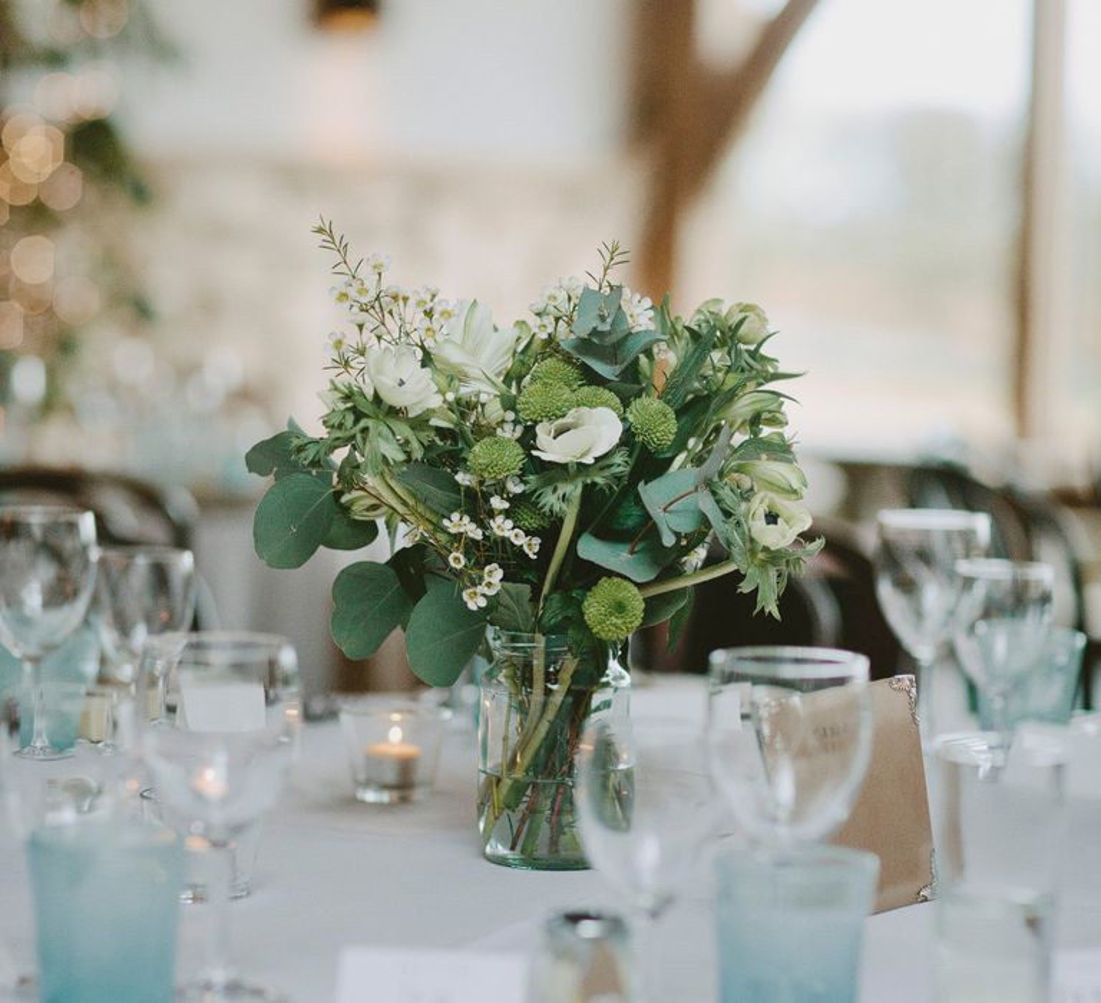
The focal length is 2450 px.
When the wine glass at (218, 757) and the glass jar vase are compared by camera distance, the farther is the glass jar vase.
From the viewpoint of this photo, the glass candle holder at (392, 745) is 1.54 m away.
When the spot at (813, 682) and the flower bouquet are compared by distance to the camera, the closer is the spot at (813, 682).
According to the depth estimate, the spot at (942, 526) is 1.72 m from the camera.
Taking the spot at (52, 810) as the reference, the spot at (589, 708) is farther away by 0.19 m.
